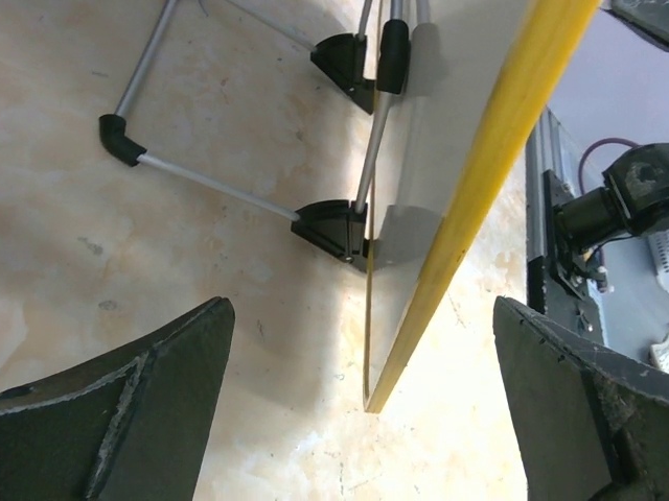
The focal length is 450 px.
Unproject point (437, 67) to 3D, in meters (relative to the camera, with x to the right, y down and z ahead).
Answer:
(0.025, -0.044, 0.106)

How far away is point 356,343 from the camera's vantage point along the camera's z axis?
0.26 m

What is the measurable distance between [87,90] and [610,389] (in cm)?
23.9

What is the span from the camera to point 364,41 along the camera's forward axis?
355 millimetres

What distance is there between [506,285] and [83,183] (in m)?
0.34

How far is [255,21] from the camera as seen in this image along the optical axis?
0.32 m

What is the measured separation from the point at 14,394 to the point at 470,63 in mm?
95

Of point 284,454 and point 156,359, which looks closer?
point 156,359

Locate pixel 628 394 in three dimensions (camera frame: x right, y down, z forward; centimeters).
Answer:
(4.8, 2.4, 7.0)

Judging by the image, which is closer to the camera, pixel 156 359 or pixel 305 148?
pixel 156 359

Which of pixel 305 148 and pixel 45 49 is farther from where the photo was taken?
pixel 305 148

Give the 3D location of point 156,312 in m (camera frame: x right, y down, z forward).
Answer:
(-0.075, 0.026, 0.194)

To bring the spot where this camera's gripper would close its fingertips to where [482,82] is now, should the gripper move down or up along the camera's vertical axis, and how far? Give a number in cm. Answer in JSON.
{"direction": "up", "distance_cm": 4.5}

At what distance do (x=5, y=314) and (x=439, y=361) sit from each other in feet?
0.77

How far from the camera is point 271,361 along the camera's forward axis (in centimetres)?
21.9

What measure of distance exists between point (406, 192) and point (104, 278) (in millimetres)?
130

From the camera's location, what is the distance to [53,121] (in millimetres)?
201

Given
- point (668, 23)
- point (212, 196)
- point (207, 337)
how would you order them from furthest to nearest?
point (668, 23) > point (212, 196) > point (207, 337)

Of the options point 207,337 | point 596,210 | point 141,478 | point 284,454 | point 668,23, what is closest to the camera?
point 141,478

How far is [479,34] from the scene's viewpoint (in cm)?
7.3

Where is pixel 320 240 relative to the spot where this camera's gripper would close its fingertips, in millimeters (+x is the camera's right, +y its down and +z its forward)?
(-17, -25, 100)

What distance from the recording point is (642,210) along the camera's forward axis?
1.447 feet

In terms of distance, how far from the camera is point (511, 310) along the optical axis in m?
0.13

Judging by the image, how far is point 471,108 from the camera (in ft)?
0.24

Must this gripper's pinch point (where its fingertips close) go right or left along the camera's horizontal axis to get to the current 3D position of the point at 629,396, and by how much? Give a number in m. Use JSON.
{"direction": "right", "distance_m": 0.039}

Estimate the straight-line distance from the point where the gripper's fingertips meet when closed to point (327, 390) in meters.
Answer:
0.10

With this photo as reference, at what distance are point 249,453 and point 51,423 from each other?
14.3 centimetres
